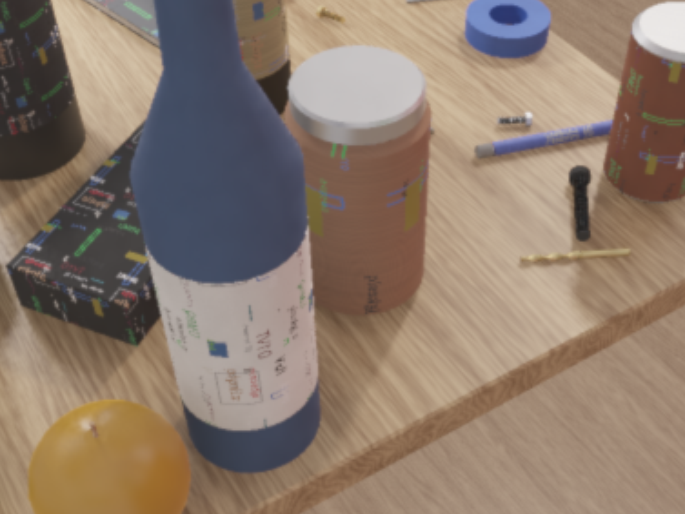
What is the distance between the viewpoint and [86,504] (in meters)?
0.48

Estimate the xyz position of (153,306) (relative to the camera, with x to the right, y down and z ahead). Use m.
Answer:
(-0.115, 0.030, 0.630)

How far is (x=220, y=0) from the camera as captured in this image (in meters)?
0.39

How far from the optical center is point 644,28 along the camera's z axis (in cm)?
64.2

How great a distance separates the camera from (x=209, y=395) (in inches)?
20.25

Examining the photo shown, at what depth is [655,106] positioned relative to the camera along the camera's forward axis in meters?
0.65

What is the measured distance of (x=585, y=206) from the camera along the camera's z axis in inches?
27.15

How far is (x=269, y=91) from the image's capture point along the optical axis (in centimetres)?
76.6

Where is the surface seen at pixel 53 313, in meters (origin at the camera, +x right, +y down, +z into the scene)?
(-0.179, 0.035, 0.641)

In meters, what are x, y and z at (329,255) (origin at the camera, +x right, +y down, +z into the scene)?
(-0.007, -0.001, 0.601)

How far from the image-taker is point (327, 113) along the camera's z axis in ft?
1.77

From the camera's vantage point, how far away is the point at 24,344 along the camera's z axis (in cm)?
63.0
